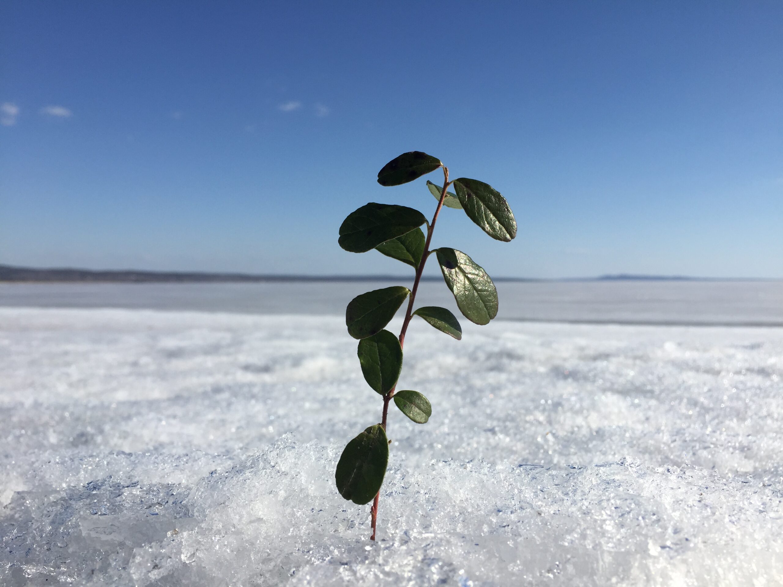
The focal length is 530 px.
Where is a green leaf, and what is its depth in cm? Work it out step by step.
Pixel: (376, 225)
Edges: (340, 236), (421, 213)
Size in the image = sqrt((421 - 340)^2 + (236 - 213)^2) = 84 px
Real size: about 2.0 cm
Distance = focal length * real size / size in the image = 530 * 2.0 / 84 = 12.6 cm
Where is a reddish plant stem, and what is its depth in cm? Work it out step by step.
Pixel: (407, 322)
Edges: (369, 538), (445, 165)
Size in the image = sqrt((445 - 369)^2 + (538 - 165)^2) = 381 px
Real size: about 9.7 cm
Distance = focal length * real size / size in the image = 530 * 9.7 / 381 = 13.5 cm
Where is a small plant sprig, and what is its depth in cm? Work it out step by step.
Pixel: (387, 301)
Edges: (372, 539), (447, 170)
Size in the image = sqrt((447 - 372)^2 + (539 - 170)^2) = 377 px
Real size: about 9.1 cm
Distance = focal length * real size / size in the image = 530 * 9.1 / 377 = 12.8 cm
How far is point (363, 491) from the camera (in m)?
0.126
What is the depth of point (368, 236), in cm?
12.7
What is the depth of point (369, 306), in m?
0.130
